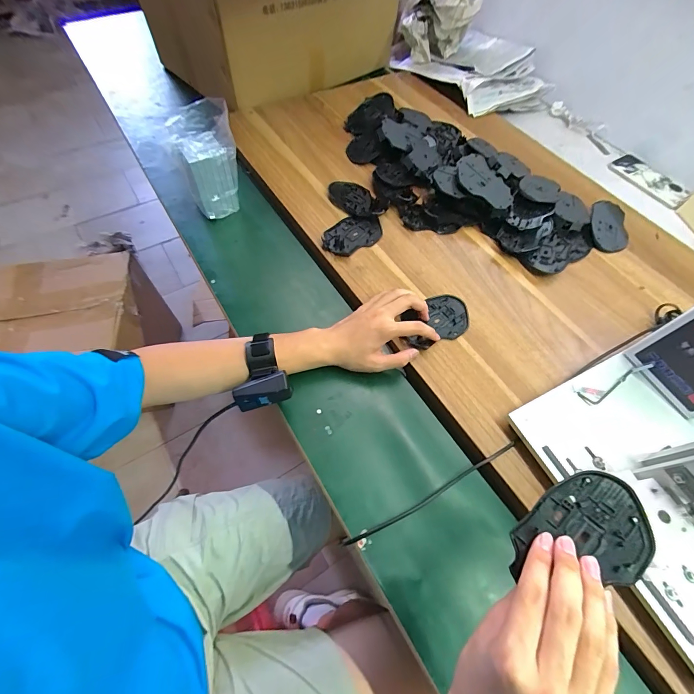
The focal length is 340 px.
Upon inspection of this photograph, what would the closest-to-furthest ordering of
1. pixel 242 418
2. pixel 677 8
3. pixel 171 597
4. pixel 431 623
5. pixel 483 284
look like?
pixel 431 623 → pixel 171 597 → pixel 483 284 → pixel 677 8 → pixel 242 418

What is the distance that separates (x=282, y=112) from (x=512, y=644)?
846 millimetres

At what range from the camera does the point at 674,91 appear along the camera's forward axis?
77.1 centimetres

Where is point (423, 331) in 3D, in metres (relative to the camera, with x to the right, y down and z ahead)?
(0.103, -0.021, 0.459)

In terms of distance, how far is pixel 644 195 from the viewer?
0.767m

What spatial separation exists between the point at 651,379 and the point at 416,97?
2.499ft

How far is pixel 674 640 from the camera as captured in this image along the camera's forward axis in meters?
0.322

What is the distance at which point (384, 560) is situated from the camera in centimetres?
38.5

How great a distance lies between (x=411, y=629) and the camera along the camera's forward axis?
35.8 centimetres

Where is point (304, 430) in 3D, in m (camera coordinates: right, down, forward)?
(-0.055, 0.109, 0.449)

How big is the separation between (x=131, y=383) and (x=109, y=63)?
91.9 centimetres

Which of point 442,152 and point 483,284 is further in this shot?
point 442,152

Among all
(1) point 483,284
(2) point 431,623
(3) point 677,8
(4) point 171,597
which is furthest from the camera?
(3) point 677,8

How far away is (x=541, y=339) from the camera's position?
51.5 centimetres

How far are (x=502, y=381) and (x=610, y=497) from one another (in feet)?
0.689

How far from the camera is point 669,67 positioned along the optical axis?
0.758 metres

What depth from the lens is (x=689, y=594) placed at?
1.086 feet

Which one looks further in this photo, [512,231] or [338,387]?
[512,231]

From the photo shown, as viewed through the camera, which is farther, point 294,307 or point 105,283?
point 105,283

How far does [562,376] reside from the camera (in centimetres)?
48.0

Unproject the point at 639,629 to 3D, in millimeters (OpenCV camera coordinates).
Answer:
(291, 281, 341)

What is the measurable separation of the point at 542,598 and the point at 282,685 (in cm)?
39.2

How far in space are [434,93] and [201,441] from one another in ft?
3.883
